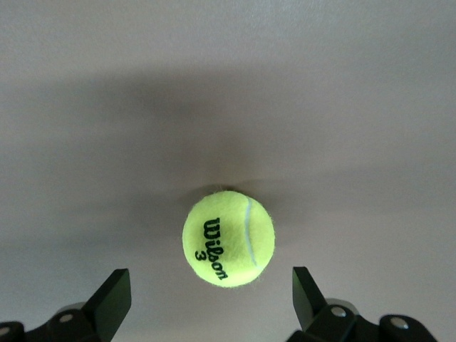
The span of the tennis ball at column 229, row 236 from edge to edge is 0.063 metres.
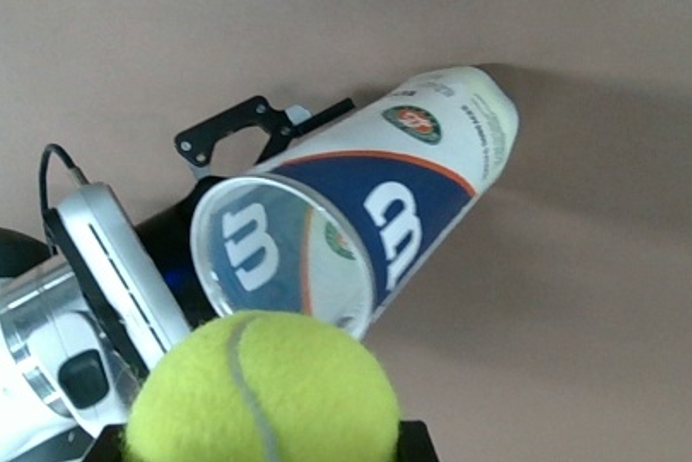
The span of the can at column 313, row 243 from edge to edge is 0.069 metres.
